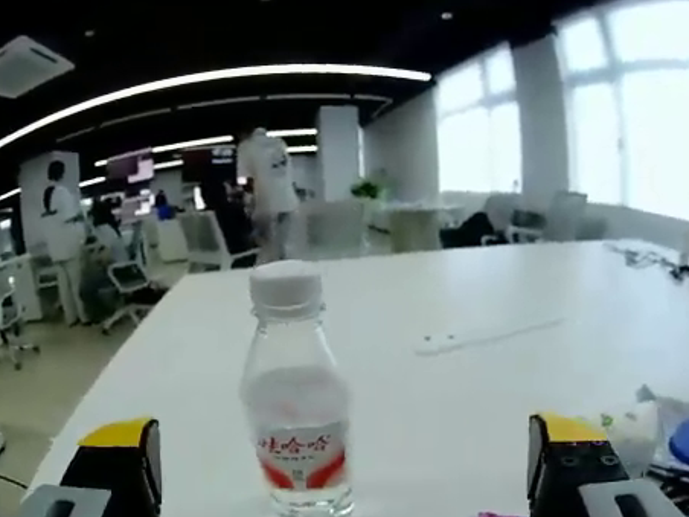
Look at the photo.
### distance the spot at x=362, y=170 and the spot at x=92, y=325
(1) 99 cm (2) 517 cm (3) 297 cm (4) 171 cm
2

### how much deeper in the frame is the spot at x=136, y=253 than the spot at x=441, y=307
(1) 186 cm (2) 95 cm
1

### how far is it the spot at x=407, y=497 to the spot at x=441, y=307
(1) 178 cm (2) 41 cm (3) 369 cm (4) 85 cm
2

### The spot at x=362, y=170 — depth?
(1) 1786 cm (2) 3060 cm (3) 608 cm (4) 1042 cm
3

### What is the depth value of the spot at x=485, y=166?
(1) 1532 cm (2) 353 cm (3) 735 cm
2

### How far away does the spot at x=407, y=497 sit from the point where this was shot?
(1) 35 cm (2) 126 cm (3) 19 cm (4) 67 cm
3

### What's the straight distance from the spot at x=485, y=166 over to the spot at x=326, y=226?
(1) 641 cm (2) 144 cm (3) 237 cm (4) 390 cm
3

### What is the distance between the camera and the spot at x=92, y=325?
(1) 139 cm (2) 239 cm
2

